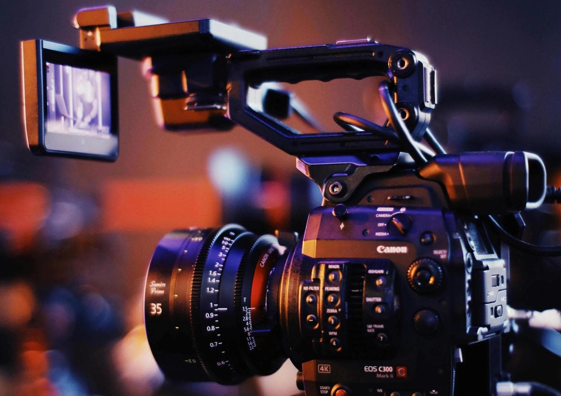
- How far does the camera sit from the camera lens near x=214, y=305? [cm] Roughly is fine.
= 70
- what is distance of the lens aperture ring near x=256, y=306 to the camera
[cm] Roughly is fine.
= 71
- Is the black cable near x=371, y=127 in excess of 40 cm from the lens?
= yes
- Answer this for the image: pixel x=346, y=275 closer to the camera than the articulating lcd monitor?
= yes
- For this image, determine the depth of the lens focus distance scale. [cm] Roughly is fine.
= 70
- Let me know the depth of pixel x=299, y=324. [cm] Roughly is fine.
= 64
- Please tell me the depth of pixel x=348, y=46 as seen from the camera. [cm] Roughly is fine.
= 68
